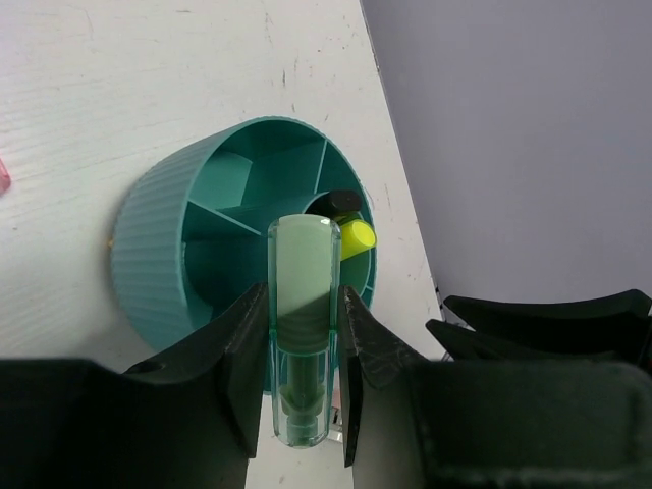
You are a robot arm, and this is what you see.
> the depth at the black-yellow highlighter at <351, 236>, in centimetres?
~20 centimetres
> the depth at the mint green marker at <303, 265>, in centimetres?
~14 centimetres
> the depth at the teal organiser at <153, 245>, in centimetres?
~18 centimetres
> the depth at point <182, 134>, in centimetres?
~27 centimetres
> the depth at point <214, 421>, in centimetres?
~7 centimetres
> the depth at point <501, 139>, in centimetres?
~48 centimetres
